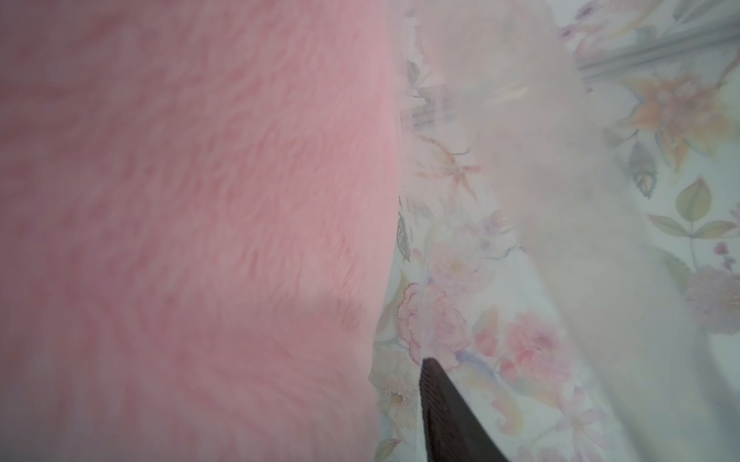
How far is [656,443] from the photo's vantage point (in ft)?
1.441

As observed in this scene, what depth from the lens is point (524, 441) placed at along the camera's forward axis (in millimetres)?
477

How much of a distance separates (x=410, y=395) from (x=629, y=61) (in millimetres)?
771

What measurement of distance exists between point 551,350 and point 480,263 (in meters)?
0.180

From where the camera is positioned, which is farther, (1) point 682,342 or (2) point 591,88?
(2) point 591,88

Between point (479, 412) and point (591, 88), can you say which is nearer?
point (479, 412)

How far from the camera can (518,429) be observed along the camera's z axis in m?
0.483

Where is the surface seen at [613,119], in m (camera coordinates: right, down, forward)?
(0.497, -0.213, 0.556)

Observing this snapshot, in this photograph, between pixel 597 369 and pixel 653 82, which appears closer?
pixel 597 369

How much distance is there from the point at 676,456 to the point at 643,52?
677mm

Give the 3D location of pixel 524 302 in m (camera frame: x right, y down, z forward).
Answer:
(0.288, 0.124, 0.522)

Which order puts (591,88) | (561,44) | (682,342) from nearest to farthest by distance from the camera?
(682,342) < (561,44) < (591,88)

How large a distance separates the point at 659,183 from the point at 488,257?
33.7 centimetres

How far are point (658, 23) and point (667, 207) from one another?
0.328 m

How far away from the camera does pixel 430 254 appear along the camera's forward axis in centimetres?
57.7

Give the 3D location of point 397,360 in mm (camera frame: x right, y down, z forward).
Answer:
(53, 236, 545)

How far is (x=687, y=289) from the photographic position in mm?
474

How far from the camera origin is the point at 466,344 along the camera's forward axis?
526 millimetres

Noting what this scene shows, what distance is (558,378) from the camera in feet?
1.595

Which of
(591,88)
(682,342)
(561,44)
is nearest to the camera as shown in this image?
(682,342)

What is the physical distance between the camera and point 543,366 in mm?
495

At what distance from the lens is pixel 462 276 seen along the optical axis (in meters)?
0.554

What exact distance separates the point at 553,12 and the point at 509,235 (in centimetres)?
37.3
